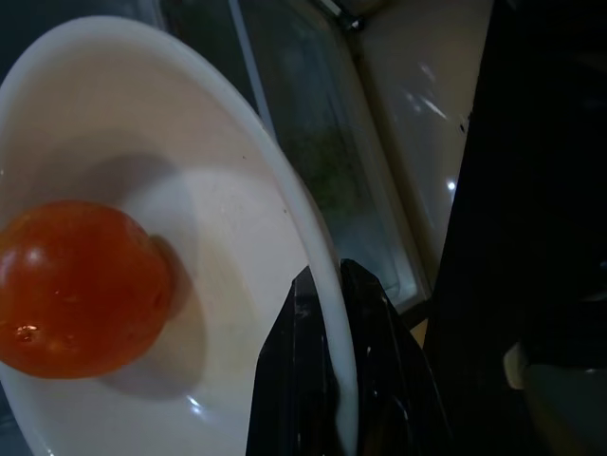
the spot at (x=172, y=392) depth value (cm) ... 15.6
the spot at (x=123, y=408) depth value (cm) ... 15.6
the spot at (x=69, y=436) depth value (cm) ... 15.1
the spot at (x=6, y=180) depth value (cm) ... 13.2
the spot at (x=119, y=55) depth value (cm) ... 8.8
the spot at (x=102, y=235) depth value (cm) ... 12.3
